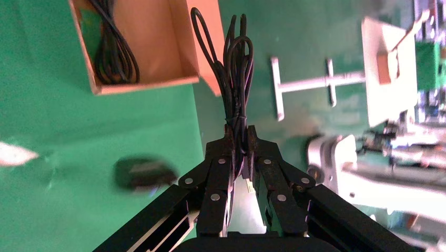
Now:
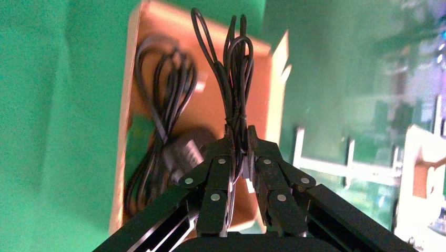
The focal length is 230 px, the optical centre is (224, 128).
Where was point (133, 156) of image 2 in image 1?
[100, 49]
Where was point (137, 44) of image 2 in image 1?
out of view
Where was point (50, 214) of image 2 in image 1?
[56, 88]
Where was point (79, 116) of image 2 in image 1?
[51, 22]
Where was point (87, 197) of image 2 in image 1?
[76, 77]
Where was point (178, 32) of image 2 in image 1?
out of view
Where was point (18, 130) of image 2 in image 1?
[13, 33]
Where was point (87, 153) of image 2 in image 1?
[65, 47]
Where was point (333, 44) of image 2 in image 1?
out of view
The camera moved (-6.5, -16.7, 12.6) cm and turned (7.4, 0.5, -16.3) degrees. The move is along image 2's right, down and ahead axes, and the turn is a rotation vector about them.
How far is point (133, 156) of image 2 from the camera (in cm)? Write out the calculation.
Same point in image 1: (100, 49)
Lens distortion: small
With the camera's turn undone = (100, 49) rotated by (-7.4, -0.5, 16.3) degrees = (125, 50)
Disparity in y = 50 - 156 = -106 px
Pixels from centre = 50 - 128 = -78 px
Depth = (focal length * move down - pixels from centre * move ahead) / disparity = (230 * (-16.7) - (-78) * 12.6) / (-106) = (-3841 - (-982.8)) / (-106) = -2858.2 / (-106) = 27.0 cm
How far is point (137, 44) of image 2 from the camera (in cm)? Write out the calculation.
Same point in image 1: out of view, so can't triangulate
Depth ≈ 25.0 cm
